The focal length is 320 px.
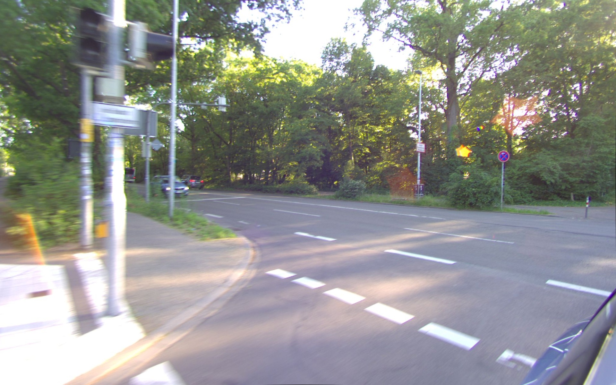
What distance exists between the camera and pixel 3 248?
18.7 feet

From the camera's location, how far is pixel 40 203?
6.60m

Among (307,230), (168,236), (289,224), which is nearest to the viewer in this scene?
(168,236)

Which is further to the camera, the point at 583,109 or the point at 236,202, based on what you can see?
the point at 583,109

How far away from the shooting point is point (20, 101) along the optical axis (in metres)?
19.8

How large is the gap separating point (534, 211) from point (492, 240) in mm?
11099

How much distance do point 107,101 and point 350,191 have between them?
72.3ft

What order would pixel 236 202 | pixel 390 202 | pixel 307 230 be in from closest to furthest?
1. pixel 307 230
2. pixel 236 202
3. pixel 390 202

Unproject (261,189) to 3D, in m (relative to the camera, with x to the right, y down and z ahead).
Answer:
(-4.44, 0.04, 33.09)

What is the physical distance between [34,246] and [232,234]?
12.7 ft

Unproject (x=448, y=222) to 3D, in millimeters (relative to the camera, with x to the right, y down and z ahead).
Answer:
(4917, 1107, 10837)

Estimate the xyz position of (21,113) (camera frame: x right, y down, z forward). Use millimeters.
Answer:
(-16327, -4191, 18442)

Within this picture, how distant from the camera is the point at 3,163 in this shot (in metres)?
8.78

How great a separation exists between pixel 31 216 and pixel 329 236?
20.7 feet

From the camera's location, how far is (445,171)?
1020 inches

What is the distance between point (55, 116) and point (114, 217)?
13442mm

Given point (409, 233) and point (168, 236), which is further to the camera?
point (409, 233)

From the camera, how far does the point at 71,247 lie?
6.05 meters

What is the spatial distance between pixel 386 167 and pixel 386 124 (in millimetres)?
20203

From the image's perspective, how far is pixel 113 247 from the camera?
622 centimetres

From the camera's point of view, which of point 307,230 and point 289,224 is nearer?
point 307,230

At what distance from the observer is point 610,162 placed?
23494 millimetres

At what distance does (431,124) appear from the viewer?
33.4 meters
